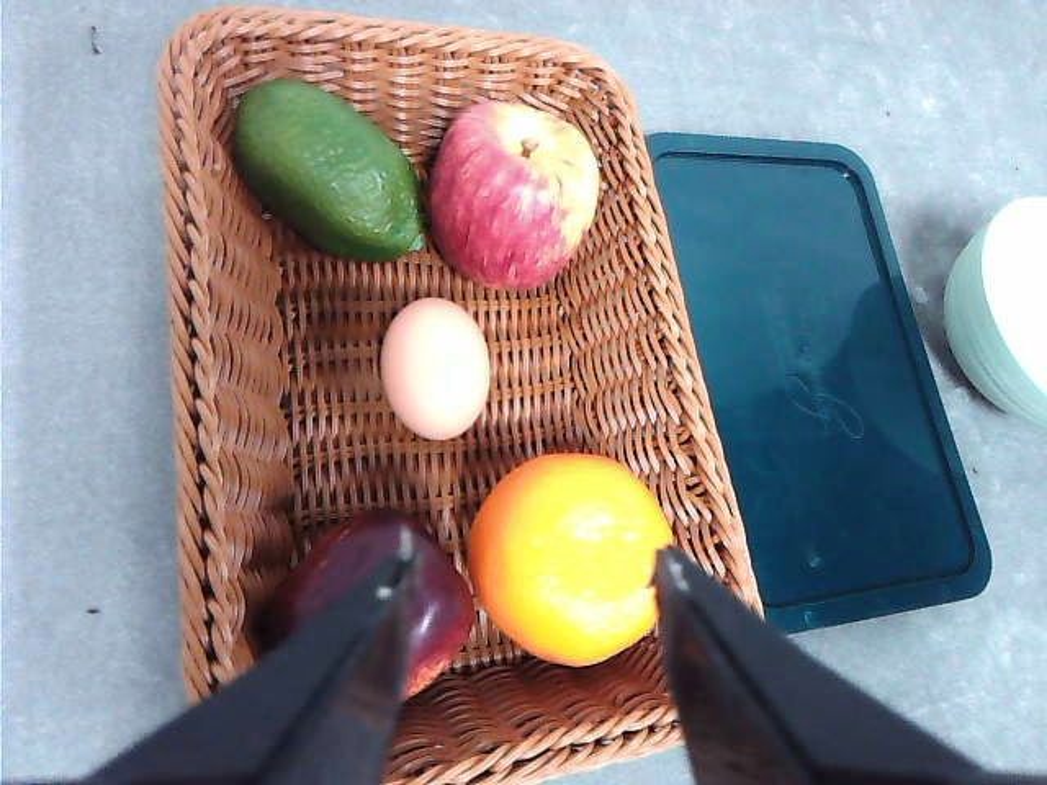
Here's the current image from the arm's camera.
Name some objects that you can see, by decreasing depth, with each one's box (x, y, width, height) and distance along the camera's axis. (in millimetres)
light green bowl: [944, 196, 103, 231], 411 mm
dark teal tray: [648, 134, 342, 497], 390 mm
brown wicker basket: [159, 7, 600, 778], 297 mm
red apple: [429, 101, 170, 188], 287 mm
brown egg: [381, 298, 110, 142], 285 mm
green avocado: [232, 80, 192, 182], 283 mm
orange fruit: [468, 455, 204, 211], 258 mm
red apple: [260, 510, 214, 188], 243 mm

